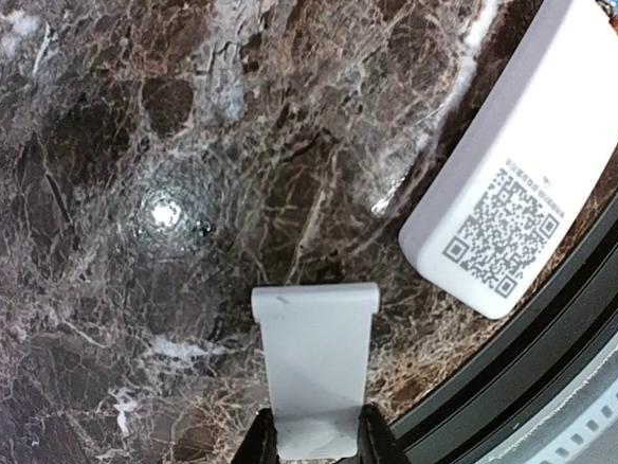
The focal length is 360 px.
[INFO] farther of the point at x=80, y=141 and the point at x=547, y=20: The point at x=80, y=141
